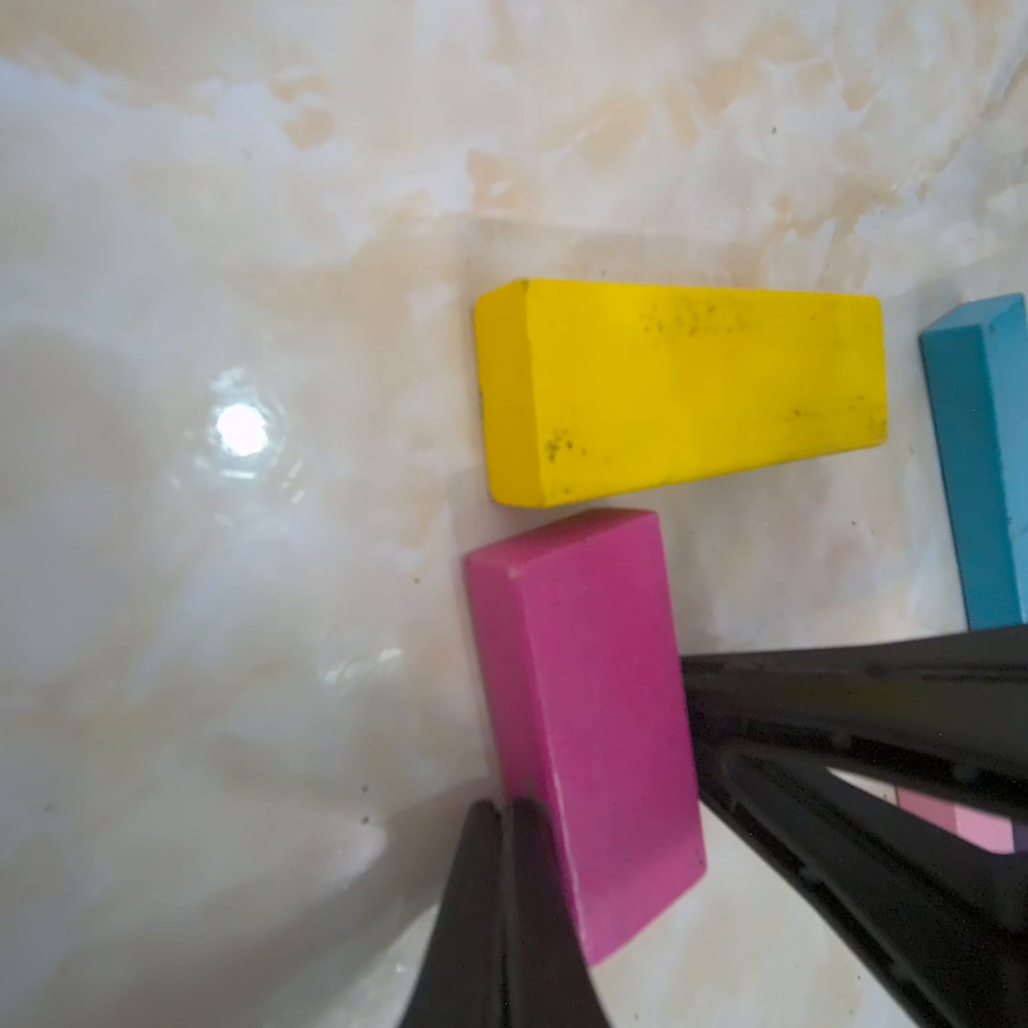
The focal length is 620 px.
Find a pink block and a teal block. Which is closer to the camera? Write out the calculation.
Pink block: pixel (571, 598), depth ≈ 8.6 cm
Teal block: pixel (976, 352), depth ≈ 15.7 cm
Depths: 8.6 < 15.7
Closer to the camera: pink block
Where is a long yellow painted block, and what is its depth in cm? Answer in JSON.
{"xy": [644, 387], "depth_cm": 9.3}
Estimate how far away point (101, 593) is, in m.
0.07
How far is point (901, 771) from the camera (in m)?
0.08
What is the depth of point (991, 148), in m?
0.19
